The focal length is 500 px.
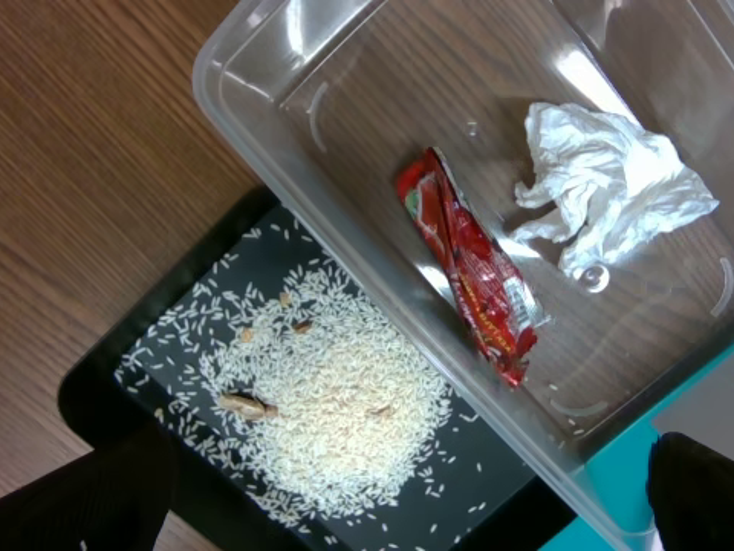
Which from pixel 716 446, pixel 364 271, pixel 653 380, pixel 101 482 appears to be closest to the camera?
pixel 101 482

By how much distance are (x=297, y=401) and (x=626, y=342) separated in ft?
0.708

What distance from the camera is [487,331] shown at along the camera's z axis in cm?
26.9

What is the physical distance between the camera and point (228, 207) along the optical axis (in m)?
0.300

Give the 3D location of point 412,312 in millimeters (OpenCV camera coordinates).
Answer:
(20, 17, 220)

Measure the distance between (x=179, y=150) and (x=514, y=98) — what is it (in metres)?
0.195

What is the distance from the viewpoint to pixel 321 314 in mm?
308

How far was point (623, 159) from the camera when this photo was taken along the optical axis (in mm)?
237

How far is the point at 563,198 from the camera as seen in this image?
0.778 ft

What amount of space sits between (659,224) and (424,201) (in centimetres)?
12.8

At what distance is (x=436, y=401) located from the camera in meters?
0.318

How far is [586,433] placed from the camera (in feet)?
1.054

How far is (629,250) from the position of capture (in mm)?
256

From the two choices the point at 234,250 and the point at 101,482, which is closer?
the point at 101,482

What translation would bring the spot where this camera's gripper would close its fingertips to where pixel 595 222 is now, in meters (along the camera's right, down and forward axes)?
(0.109, -0.061, 0.150)

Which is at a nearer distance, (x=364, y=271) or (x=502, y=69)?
(x=364, y=271)

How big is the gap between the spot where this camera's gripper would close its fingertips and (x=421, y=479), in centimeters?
25.8

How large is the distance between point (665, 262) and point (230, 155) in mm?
274

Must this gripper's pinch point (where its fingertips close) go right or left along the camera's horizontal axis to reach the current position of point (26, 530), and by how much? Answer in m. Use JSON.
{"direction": "left", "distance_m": 0.050}

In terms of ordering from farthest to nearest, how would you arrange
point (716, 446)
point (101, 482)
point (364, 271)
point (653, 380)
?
1. point (653, 380)
2. point (716, 446)
3. point (364, 271)
4. point (101, 482)

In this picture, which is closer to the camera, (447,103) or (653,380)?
(447,103)

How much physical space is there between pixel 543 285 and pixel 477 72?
0.133 m

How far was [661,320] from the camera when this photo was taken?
0.999 feet

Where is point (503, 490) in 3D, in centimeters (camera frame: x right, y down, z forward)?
(9.4, 14.7, 33.1)

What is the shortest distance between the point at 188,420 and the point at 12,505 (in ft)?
0.905

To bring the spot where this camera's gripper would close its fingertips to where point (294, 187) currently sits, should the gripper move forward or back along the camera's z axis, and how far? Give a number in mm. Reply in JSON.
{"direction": "forward", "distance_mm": 106}

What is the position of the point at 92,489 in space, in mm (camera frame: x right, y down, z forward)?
(-39, 31, 75)
